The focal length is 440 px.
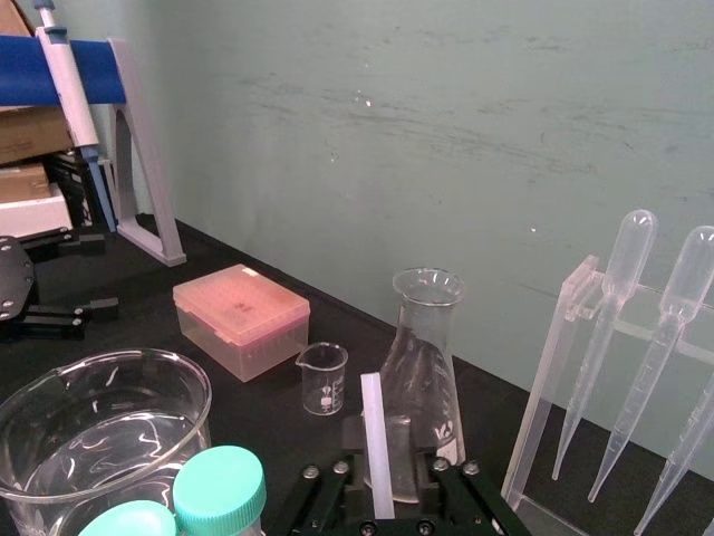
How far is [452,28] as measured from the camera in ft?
2.000

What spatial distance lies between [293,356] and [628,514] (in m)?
0.301

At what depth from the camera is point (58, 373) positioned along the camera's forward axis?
227mm

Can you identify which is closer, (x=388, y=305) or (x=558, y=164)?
(x=558, y=164)

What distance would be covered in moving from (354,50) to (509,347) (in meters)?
0.555

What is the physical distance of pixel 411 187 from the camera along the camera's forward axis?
74.3 cm

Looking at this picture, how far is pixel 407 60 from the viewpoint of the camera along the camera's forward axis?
2.204 ft

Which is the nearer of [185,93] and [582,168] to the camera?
[582,168]

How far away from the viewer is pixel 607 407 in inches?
24.46

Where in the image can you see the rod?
(376,448)

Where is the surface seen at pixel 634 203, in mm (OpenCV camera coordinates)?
(332, -87, 530)

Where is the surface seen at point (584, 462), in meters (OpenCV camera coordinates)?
(0.173, 0.146, 0.340)

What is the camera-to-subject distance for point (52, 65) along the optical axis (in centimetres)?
46.2

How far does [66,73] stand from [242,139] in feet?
1.828

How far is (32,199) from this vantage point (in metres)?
1.445

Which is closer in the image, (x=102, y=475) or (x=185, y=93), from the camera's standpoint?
(x=102, y=475)

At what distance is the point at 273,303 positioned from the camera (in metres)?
0.423

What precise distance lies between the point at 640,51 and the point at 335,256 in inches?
24.22
